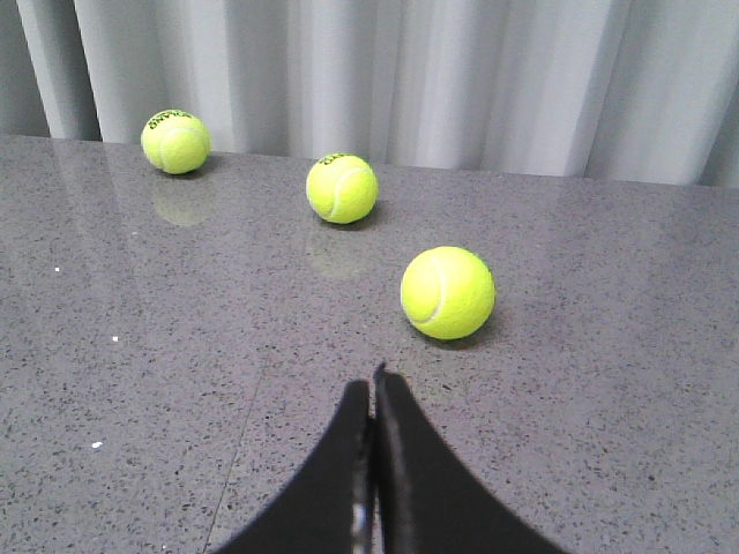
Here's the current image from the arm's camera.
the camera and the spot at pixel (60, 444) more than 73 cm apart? no
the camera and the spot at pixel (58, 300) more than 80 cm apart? no
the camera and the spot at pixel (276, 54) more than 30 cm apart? yes
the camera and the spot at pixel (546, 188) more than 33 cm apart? yes
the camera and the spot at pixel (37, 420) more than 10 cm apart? yes
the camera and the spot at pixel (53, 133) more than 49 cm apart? yes
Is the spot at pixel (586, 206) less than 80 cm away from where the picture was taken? yes
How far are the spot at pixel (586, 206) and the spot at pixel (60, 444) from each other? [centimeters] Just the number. 52.5
